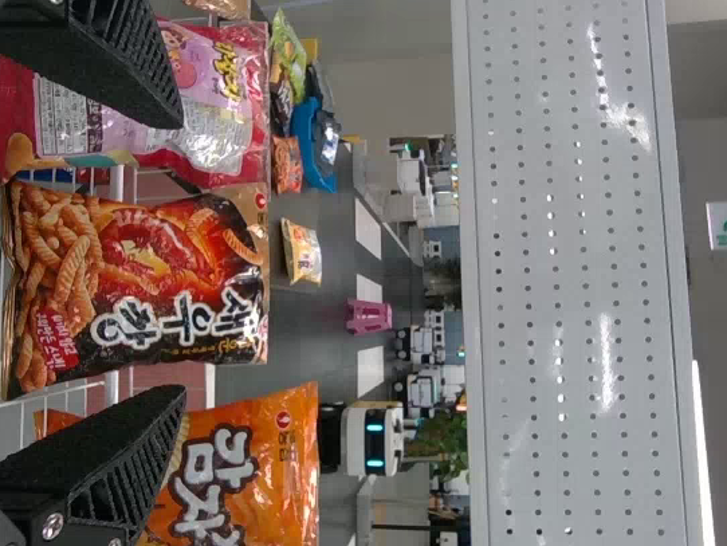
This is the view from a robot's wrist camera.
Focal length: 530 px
The distance from the camera to the spot at pixel column 276, row 475 is 17.8 inches.
The estimated distance from the spot at pixel column 318, row 117 to the spot at pixel column 588, row 416 is 57.8 inches.
When the spot at pixel column 318, row 117 and the spot at pixel column 196, row 295 are compared by distance to the camera, the closer is the spot at pixel column 196, row 295.
The spot at pixel column 109, row 274 and the spot at pixel column 196, row 295 sit about 2.7 inches from each other.
With the spot at pixel column 109, row 274 set to zero depth, the spot at pixel column 322, row 101 sits at 53.1 inches.
